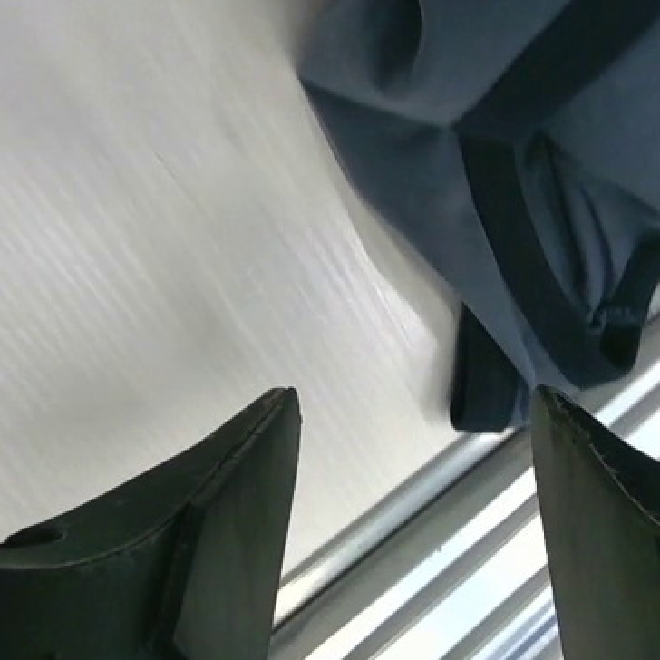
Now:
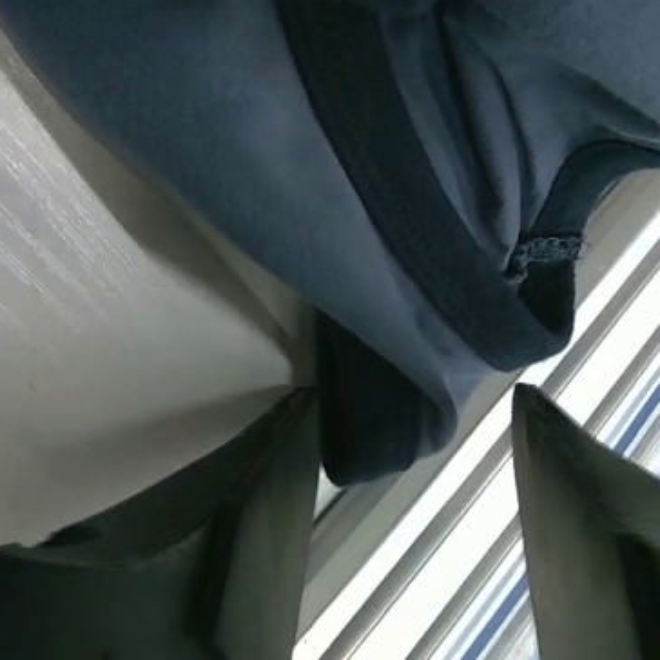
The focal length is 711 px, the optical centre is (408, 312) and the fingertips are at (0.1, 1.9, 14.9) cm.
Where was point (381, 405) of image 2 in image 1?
[493, 379]
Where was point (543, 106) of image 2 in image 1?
[613, 214]
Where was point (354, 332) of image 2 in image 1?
[488, 330]
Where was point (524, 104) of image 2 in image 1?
[601, 212]
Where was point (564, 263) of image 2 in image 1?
[634, 326]
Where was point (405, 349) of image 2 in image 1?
[513, 350]
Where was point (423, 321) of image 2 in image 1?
[526, 339]
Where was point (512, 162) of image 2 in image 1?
[595, 249]
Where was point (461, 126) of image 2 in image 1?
[564, 223]
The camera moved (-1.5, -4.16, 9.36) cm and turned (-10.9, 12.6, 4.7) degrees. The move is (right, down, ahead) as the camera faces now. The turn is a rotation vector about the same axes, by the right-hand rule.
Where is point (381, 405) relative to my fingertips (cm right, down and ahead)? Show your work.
In image 1: (493, 379)
Lens distortion: small
Without the rotation = (493, 379) rotated by (10.9, -12.6, -4.7) degrees = (335, 242)
Disparity in y = 242 - 405 = -163 px
Pixels from centre = 242 - 312 = -70 px
Depth = (focal length * move down - pixels from centre * move ahead) / disparity = (711 * (-4.16) - (-70) * 9.36) / (-163) = (-2957.76 - (-655.2)) / (-163) = -2302.56 / (-163) = 14.1 cm
Right of the camera = (x - centre x) * depth / focal length = (381 - 408) * 14.1 / 711 = -0.5 cm
Down from the camera = (y - centre y) * depth / focal length = (405 - 312) * 14.1 / 711 = 1.8 cm
Offset = (right, down, depth) - fingertips = (-0.5, 1.8, 14.1) - (0.1, 1.9, 14.9) = (-0.6, -0.1, -0.8) cm
Between the fingers? yes
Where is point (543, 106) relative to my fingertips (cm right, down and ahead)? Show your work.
In image 1: (613, 214)
Lens distortion: small
Without the rotation = (613, 214) rotated by (10.9, -12.6, -4.7) degrees = (442, 66)
Disparity in x = 442 - 543 = -101 px
Pixels from centre = 442 - 408 = 34 px
Depth = (focal length * move right - pixels from centre * move ahead) / disparity = (711 * (-1.5) - 34 * 9.36) / (-101) = (-1066.5 - 318.24) / (-101) = -1384.74 / (-101) = 13.7 cm
Right of the camera = (x - centre x) * depth / focal length = (543 - 408) * 13.7 / 711 = 2.6 cm
Down from the camera = (y - centre y) * depth / focal length = (106 - 312) * 13.7 / 711 = -4.0 cm
Offset = (right, down, depth) - fingertips = (2.6, -4.0, 13.7) - (0.1, 1.9, 14.9) = (2.5, -5.9, -1.2) cm
Between the fingers? no
